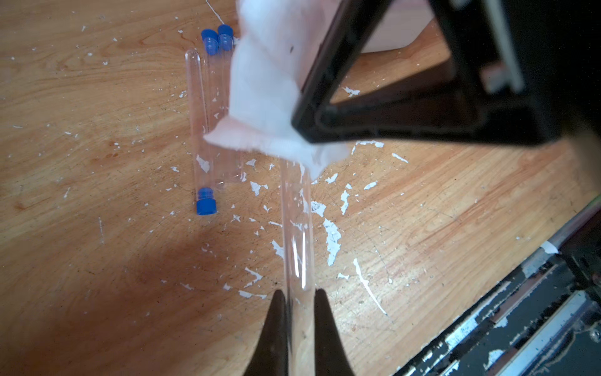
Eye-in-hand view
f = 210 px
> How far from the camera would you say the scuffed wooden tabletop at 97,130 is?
Depth: 0.194m.
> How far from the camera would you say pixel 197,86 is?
Depth: 0.218m.
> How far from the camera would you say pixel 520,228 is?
Depth: 0.229m.
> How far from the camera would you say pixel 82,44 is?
Depth: 0.213m.
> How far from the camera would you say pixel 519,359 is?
Depth: 0.196m.
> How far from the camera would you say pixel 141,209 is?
Depth: 0.183m.
